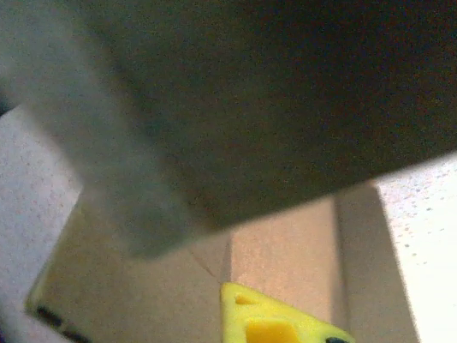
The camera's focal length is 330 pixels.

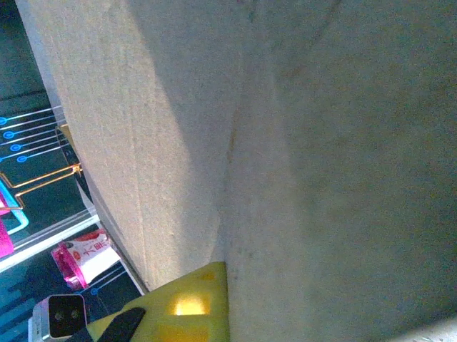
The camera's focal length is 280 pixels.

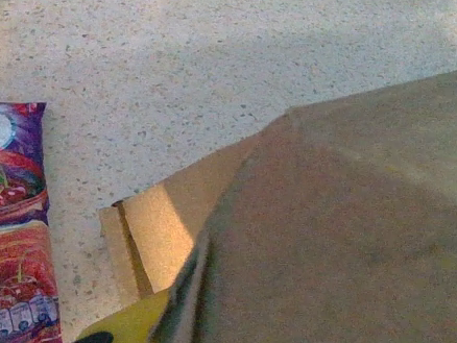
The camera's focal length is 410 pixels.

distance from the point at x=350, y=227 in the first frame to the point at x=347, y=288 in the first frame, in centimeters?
6.5 cm.

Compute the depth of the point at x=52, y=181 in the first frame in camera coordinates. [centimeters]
41.5 cm.

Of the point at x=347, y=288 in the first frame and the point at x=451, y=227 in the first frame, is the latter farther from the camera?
Yep.

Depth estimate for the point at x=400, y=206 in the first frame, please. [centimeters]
35.7 cm.

